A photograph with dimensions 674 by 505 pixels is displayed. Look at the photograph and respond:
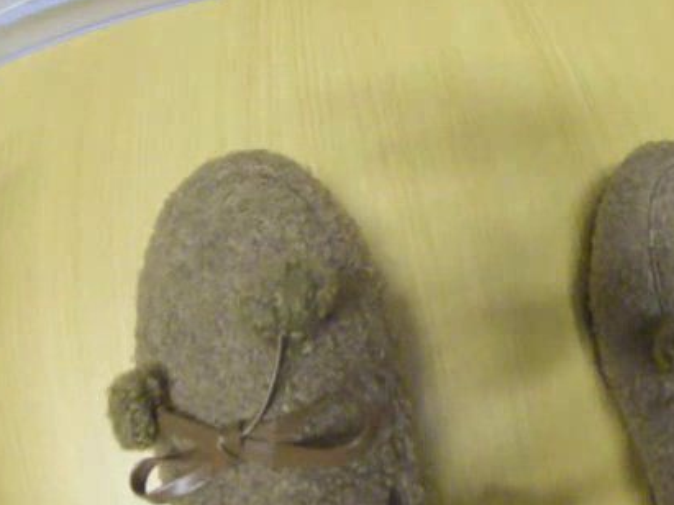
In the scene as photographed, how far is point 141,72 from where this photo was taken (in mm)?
244

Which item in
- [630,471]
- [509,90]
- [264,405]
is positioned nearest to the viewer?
[264,405]

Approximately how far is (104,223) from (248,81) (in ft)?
0.32

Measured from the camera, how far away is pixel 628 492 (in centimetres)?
17.3

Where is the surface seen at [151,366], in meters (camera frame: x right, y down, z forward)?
(-0.053, 0.033, 0.140)

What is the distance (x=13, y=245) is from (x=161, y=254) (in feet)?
0.36

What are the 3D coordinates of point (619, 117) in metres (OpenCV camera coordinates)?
(0.134, -0.084, 0.236)

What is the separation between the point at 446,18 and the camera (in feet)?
0.84

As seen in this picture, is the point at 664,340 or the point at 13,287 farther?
the point at 13,287

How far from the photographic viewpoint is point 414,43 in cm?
24.8

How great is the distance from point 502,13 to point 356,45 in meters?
0.08

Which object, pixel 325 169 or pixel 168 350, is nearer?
pixel 168 350

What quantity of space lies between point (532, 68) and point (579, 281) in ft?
0.42

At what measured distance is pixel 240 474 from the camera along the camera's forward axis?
0.386 ft

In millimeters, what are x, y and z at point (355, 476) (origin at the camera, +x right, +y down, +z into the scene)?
(2, 60, 116)

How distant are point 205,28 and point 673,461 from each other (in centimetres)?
29.9

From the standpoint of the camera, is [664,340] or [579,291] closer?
[664,340]

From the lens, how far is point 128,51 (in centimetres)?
25.0

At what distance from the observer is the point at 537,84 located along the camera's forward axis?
0.24 metres

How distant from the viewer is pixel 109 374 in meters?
0.19

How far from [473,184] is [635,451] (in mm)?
146

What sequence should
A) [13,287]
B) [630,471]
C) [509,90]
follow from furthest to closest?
[509,90] > [13,287] > [630,471]

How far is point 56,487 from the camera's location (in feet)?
0.58
